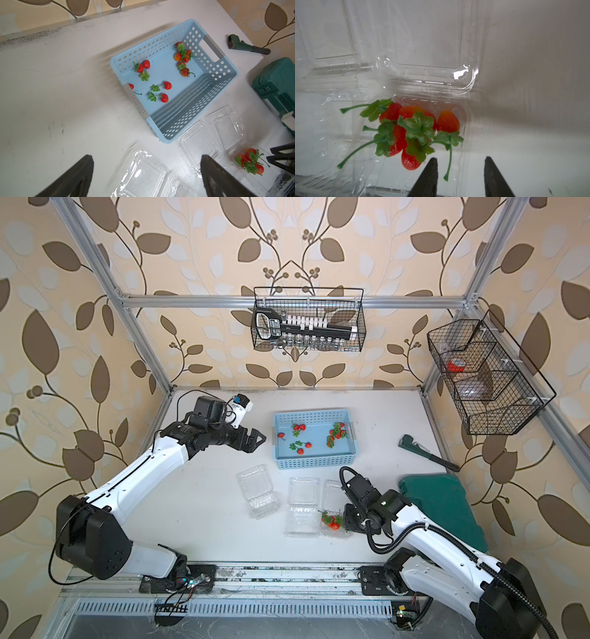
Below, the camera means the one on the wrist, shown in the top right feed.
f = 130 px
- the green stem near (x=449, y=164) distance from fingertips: 66mm.
